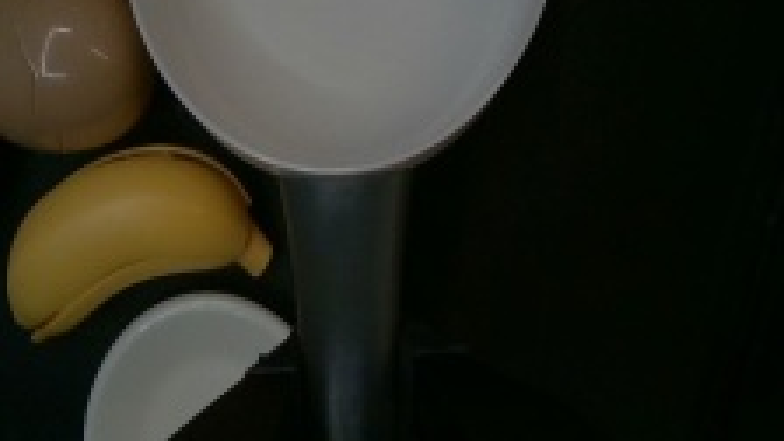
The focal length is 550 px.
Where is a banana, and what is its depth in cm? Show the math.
Position in the image: (138, 239)
Edges: (9, 268), (246, 195)
Size in pixels = √((246 − 9)² + (268 − 195)²) = 248 px
True size ≈ 7.9 cm
Depth = focal length × true size ÷ size in pixels = 550 × 7.9 ÷ 248 = 17.5 cm
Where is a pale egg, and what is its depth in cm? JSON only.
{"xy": [47, 57], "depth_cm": 16.0}
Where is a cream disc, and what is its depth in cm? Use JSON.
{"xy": [169, 407], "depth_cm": 20.3}
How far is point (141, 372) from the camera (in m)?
0.197
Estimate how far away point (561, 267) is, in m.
0.197
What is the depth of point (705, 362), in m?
0.202
